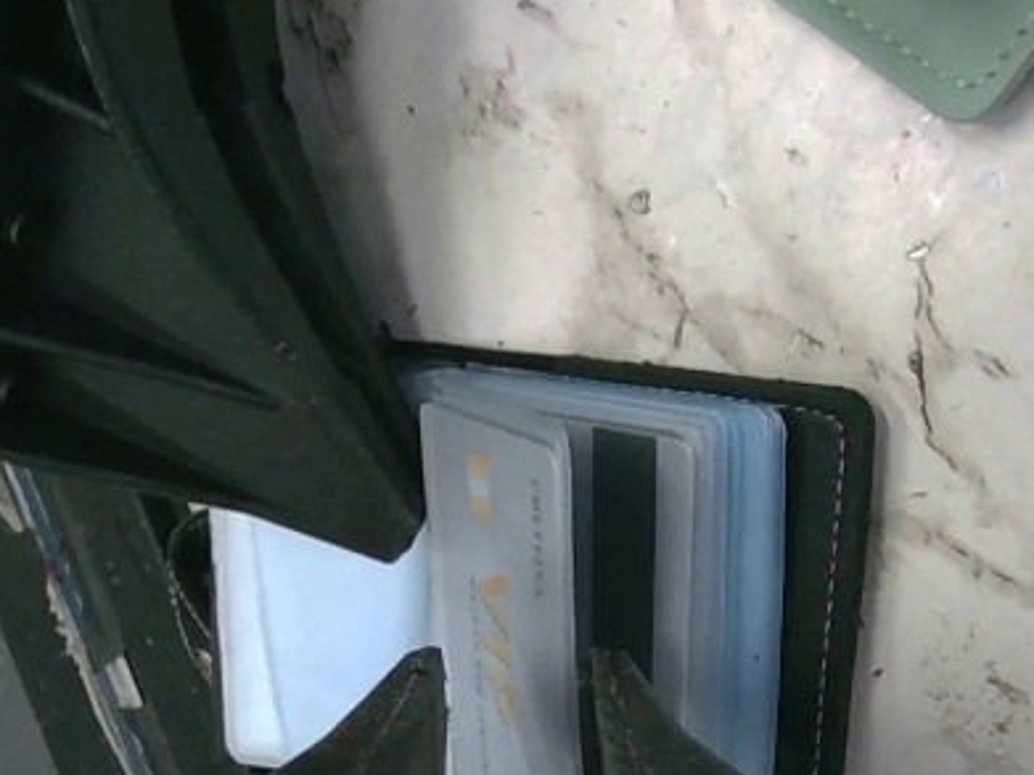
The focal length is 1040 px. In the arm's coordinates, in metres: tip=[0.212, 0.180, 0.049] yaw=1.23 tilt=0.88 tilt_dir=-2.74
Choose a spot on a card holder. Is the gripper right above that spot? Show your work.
Card holder: pixel (831, 424)
Spot straight below the gripper: (549, 659)
Offset right in the picture ≈ 0.032 m
Offset up in the picture ≈ 0.035 m
Picture right, in the arm's axes = (cos(yaw), sin(yaw)) = (cos(1.23), sin(1.23)) = (0.334, 0.942)
Picture up, in the arm's axes = (-sin(yaw), cos(yaw)) = (-0.942, 0.334)
Move = offset right × picture right + offset up × picture up = 0.032 × (0.334, 0.942) + 0.035 × (-0.942, 0.334) = (-0.022, 0.042) m
Target = tip + move = (0.212, 0.180) + (-0.022, 0.042) = (0.190, 0.222) m
Distance to move = √((-0.022)² + 0.042²) = 0.047 m
Lined up (within 0.02 m)? 0.047 ≥ 0.02, so no
